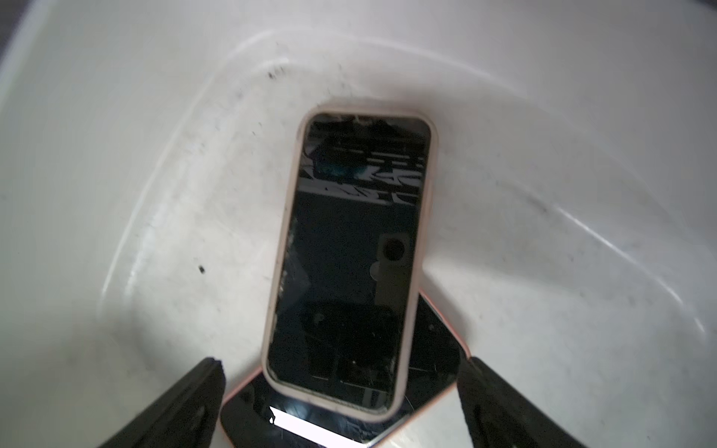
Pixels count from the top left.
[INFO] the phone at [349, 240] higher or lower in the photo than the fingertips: higher
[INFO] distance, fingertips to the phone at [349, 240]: 0.059 m
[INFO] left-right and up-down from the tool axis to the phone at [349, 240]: 0.002 m left, 0.020 m up
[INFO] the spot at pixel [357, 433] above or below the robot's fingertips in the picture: below
